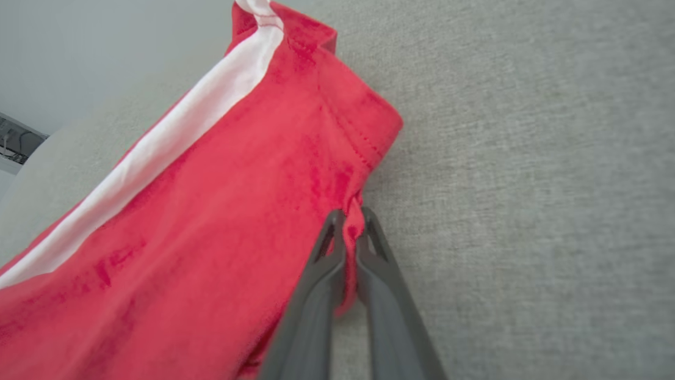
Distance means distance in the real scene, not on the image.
**Question:** how far between the spot at pixel [309, 183] and the spot at pixel [527, 361]
**Answer:** 0.096 metres.

**Question:** What depth does the camera see the spot at pixel [309, 183] at?
**Answer:** 0.131 metres.

**Question:** Now find how far the spot at pixel [580, 250] is from the spot at pixel [244, 84].
**Answer:** 0.170 metres.

**Question:** what is distance between the spot at pixel [348, 335] and the spot at pixel [574, 118]
**Answer:** 0.110 metres.

**Question:** I'm checking: the spot at pixel [574, 118] further than 0.22 metres from the camera?
**Answer:** No.

**Question:** Where along the depth axis is the spot at pixel [348, 335], counting from the camera?
**Answer:** 0.103 metres.

